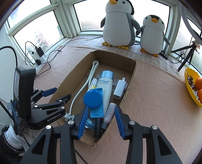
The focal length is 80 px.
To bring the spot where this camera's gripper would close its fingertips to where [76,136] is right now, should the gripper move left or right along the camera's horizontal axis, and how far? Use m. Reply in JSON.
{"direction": "left", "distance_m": 0.026}

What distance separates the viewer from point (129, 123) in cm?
7.4

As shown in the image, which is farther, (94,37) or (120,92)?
(94,37)

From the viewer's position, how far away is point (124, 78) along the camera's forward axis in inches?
8.89

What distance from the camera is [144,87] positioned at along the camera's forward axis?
9.35 inches

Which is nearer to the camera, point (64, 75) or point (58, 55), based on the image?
point (64, 75)

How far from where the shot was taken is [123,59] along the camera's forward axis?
24.0 centimetres

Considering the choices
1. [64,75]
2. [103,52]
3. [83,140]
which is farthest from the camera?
[64,75]

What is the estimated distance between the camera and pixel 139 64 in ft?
0.951

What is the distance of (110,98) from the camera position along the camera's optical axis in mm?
231

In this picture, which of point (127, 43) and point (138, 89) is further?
point (127, 43)

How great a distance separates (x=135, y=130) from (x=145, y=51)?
0.399 m

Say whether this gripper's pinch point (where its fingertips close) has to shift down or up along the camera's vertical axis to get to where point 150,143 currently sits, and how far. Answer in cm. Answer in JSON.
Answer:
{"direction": "down", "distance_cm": 1.9}

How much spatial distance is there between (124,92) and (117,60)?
119mm

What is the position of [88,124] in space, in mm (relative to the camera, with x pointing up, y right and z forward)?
(-90, -32, 176)

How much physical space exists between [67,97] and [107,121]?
119mm

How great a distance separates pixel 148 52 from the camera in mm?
319

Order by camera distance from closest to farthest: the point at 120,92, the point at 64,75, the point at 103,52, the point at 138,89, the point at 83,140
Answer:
the point at 83,140 → the point at 120,92 → the point at 138,89 → the point at 103,52 → the point at 64,75

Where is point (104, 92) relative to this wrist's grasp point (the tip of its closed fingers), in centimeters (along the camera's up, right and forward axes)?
(2.3, 0.6, 8.1)

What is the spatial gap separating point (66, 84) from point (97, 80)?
0.101 m

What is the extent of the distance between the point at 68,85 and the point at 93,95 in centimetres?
9.9

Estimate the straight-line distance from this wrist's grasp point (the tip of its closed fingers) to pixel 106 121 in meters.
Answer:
0.066

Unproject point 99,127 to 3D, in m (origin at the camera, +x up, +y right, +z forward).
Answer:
(-0.093, -0.005, 0.169)

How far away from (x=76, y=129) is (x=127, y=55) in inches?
14.13

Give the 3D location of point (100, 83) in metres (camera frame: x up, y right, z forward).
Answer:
(0.013, -0.004, 0.226)

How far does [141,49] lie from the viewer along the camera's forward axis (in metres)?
0.334

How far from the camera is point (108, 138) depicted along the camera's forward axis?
6.98 inches
